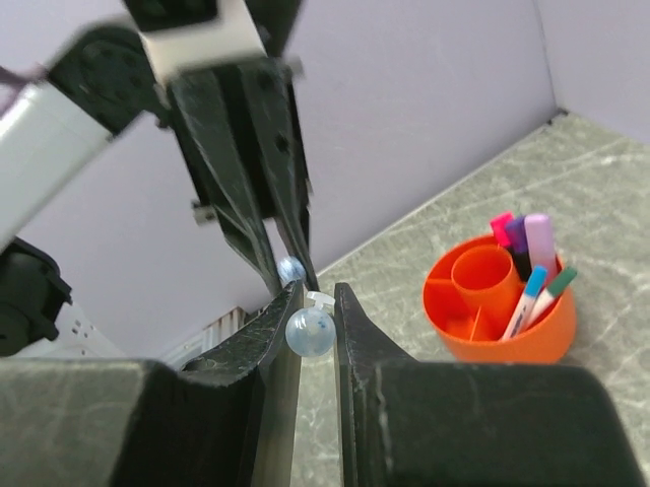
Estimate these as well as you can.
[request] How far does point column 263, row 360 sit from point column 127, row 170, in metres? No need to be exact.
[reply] ~0.64 m
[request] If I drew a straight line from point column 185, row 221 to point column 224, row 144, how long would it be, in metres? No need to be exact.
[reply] ~0.52 m
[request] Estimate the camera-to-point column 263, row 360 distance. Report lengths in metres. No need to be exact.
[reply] ~0.08 m
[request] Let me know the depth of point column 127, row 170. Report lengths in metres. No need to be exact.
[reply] ~0.62 m
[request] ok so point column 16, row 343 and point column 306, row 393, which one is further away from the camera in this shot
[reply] point column 306, row 393
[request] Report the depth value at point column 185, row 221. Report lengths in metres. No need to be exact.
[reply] ~0.69 m
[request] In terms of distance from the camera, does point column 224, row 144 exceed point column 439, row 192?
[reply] no
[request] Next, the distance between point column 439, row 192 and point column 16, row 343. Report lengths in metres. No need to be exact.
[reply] ~0.66 m
